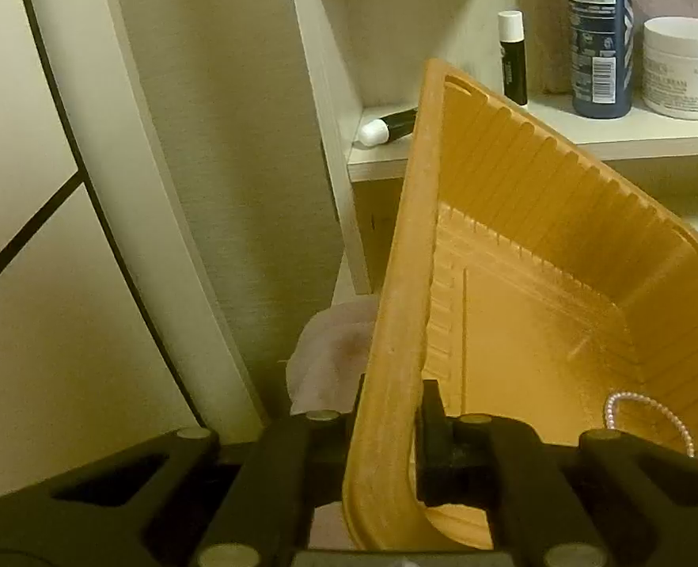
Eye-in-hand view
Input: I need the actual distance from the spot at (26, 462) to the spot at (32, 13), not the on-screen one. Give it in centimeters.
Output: ~33.5 centimeters
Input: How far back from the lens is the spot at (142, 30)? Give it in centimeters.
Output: ~42.7 centimeters
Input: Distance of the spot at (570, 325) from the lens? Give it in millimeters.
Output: ~310 millimeters
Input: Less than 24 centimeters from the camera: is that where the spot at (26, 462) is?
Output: nope
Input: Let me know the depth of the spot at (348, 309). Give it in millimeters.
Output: ~405 millimeters
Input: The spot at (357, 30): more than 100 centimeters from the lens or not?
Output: nope
